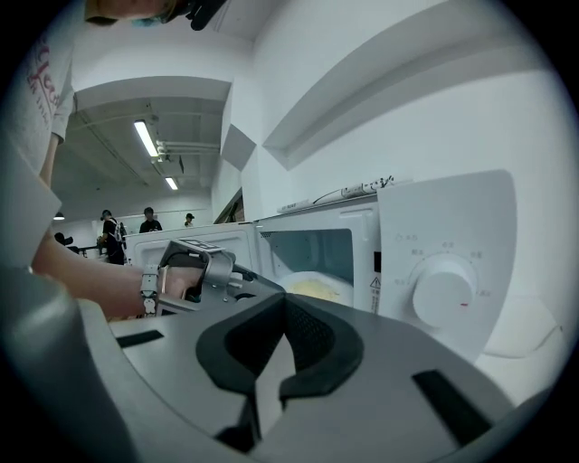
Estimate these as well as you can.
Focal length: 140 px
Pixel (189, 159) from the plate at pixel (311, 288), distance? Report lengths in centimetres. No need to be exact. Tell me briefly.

The distance is about 437 centimetres.

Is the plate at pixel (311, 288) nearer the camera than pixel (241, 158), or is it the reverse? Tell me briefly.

The plate at pixel (311, 288), by the look of it.

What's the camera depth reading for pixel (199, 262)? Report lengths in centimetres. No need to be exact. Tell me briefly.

About 15 centimetres from the camera.

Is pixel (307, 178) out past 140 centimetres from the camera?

no

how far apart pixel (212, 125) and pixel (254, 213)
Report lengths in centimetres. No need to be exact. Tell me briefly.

~272 centimetres

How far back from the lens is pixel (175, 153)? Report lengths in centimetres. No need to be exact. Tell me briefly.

Roughly 222 centimetres from the viewpoint.

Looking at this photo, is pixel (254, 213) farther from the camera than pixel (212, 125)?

no

